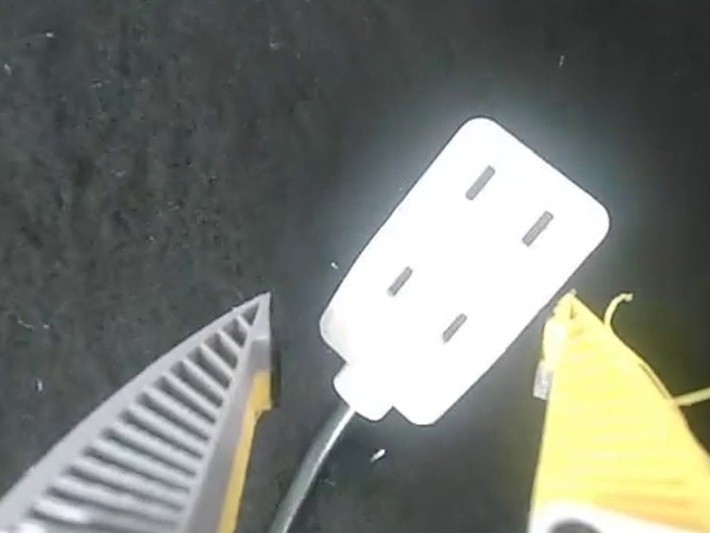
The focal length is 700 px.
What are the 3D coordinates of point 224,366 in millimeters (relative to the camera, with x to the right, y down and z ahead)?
(-20, 15, 110)

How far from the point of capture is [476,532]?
153 mm

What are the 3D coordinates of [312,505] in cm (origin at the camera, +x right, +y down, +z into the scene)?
(-0.9, 5.1, 15.6)

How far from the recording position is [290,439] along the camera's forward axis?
0.155 m

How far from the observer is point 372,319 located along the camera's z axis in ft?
0.447

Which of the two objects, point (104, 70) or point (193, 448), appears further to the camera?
point (104, 70)

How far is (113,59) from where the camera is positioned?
0.497ft

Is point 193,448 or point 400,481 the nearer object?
point 193,448

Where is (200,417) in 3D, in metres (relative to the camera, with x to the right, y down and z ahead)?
(-0.021, 0.021, 0.099)

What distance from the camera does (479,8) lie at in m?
0.144

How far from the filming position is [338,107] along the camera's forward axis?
148mm

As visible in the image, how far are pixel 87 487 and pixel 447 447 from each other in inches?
3.34

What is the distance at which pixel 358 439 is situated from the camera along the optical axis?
0.154 meters

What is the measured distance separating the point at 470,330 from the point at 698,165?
59 millimetres

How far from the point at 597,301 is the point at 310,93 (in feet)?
0.244

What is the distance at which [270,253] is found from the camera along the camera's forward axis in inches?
6.00

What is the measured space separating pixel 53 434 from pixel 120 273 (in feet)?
0.128

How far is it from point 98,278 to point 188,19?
0.060 metres

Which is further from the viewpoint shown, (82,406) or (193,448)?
(82,406)

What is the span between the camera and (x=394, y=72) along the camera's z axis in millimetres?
147
